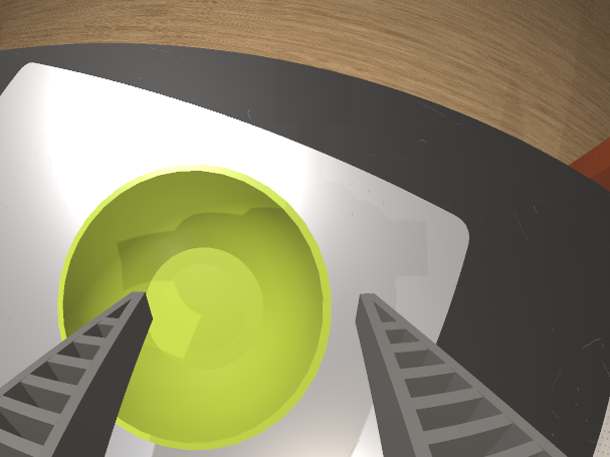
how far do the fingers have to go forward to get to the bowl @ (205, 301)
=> approx. 1.5 inches
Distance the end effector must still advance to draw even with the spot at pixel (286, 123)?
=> approx. 4.2 inches
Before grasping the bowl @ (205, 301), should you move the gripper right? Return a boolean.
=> false
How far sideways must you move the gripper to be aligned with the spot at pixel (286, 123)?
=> right by 0.5 inches
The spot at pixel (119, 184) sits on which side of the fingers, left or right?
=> left
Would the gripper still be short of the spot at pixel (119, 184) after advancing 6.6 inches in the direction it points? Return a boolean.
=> false
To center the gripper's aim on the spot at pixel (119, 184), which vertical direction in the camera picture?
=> up
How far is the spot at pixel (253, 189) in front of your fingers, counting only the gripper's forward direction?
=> approx. 1.5 inches
